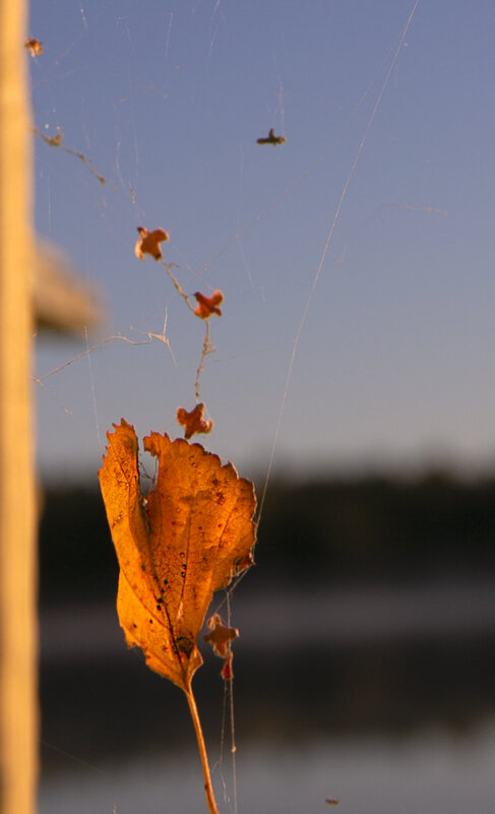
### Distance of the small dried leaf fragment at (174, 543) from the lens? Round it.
7 inches

